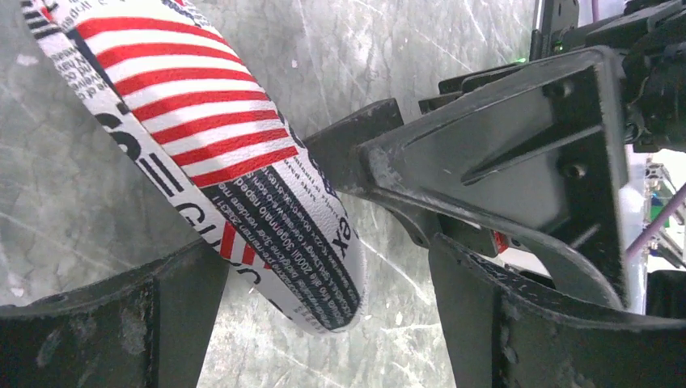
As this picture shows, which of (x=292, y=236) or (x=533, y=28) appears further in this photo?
(x=533, y=28)

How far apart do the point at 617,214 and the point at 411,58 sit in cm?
16.5

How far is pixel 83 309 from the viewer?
0.07m

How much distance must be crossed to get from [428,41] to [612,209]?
18.0cm

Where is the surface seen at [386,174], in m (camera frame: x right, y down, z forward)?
(0.014, -0.007, 0.108)

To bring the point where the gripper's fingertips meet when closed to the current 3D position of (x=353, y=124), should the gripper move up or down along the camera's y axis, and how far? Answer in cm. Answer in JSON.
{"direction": "up", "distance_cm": 5.6}

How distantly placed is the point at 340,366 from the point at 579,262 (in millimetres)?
138

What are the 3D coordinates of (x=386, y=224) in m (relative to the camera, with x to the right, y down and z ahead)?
(0.029, 0.018, 0.227)

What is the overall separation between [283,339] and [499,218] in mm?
122

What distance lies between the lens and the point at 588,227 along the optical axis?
131mm

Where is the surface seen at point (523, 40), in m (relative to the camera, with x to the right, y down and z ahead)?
(0.184, -0.158, 0.350)

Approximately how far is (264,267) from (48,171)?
8.8cm

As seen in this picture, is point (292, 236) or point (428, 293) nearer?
point (292, 236)

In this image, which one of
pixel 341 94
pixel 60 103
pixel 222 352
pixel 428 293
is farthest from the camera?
pixel 428 293

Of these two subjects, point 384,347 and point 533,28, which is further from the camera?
point 533,28

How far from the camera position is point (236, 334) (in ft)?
0.54

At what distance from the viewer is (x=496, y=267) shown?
101 mm

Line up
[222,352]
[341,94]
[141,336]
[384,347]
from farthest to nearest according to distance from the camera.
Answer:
[384,347]
[341,94]
[222,352]
[141,336]

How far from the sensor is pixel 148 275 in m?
0.09

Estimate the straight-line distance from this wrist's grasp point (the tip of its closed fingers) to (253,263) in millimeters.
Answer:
51

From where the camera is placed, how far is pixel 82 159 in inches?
5.05

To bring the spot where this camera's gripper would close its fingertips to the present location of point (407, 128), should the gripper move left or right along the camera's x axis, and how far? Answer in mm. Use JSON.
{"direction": "right", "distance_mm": 27}

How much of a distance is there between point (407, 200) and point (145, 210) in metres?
0.10

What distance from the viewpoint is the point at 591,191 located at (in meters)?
0.12

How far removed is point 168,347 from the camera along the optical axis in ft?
0.31

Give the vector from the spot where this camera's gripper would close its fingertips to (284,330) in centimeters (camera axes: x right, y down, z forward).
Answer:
(-2.4, 5.2, 3.1)

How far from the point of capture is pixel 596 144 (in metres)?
0.12
